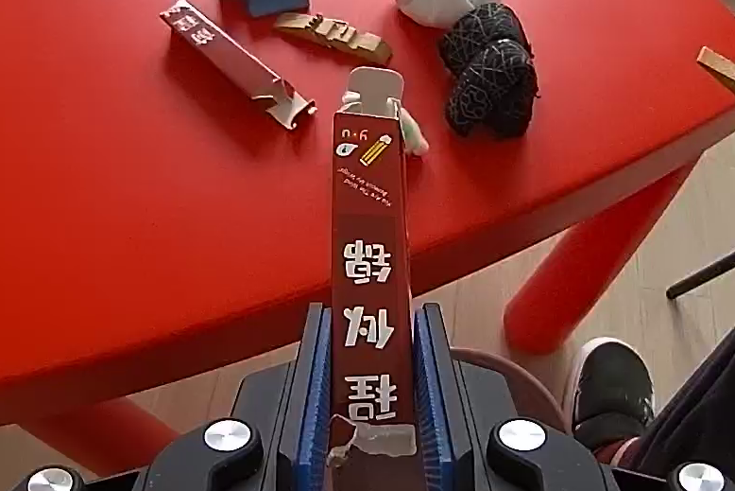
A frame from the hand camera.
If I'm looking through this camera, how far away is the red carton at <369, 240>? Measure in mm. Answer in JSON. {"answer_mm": 124}
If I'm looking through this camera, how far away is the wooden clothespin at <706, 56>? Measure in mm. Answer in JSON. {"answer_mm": 165}
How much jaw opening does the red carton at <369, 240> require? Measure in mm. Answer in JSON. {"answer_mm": 16}
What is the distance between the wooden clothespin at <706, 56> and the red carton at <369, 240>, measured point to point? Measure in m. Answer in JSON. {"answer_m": 0.128}
